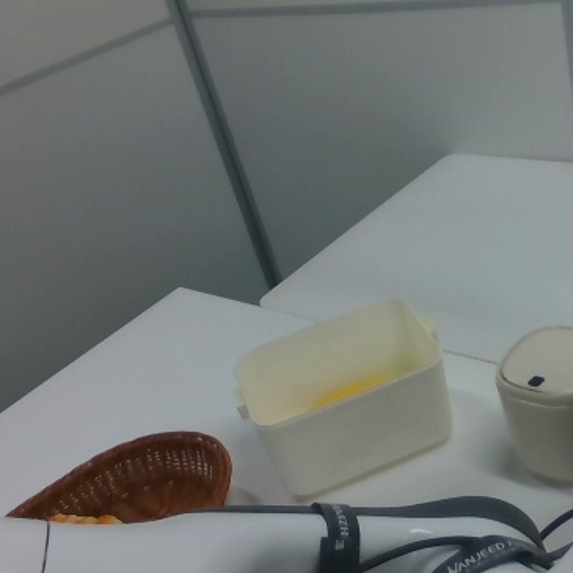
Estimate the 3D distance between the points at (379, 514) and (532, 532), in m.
0.10
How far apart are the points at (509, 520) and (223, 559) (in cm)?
19.4
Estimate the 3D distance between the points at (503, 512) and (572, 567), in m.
0.10
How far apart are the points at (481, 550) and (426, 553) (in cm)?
3.5
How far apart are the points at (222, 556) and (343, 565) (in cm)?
10.1
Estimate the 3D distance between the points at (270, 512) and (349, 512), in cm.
5.1
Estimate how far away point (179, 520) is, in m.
0.49
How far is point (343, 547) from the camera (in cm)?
55.4
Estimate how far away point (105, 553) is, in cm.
42.8
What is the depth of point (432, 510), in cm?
59.7
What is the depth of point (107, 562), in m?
0.42
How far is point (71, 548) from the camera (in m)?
0.42
